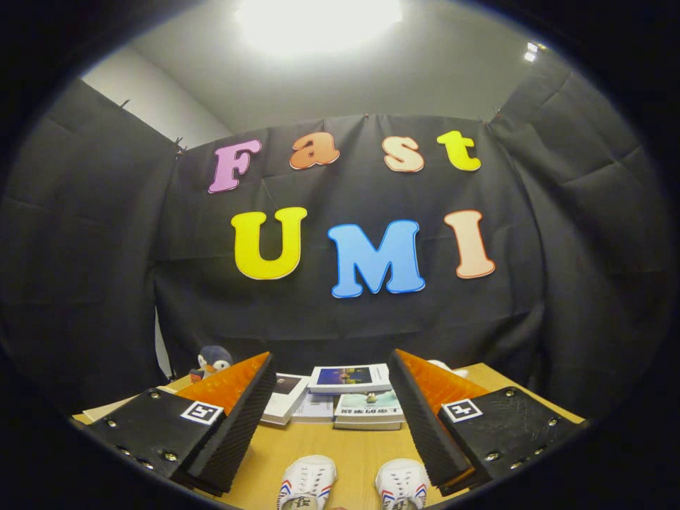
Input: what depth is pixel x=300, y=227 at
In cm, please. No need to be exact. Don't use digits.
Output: Ninety-five centimetres
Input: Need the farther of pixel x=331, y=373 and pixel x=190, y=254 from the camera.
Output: Pixel x=190, y=254
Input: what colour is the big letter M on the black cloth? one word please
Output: blue
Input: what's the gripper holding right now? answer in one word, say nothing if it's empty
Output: nothing
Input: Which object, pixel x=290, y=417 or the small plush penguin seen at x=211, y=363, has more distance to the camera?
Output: The small plush penguin seen at x=211, y=363
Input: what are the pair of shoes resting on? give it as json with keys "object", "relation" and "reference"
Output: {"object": "shoes", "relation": "on", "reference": "table"}
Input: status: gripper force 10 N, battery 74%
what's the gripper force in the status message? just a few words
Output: it's 10 N
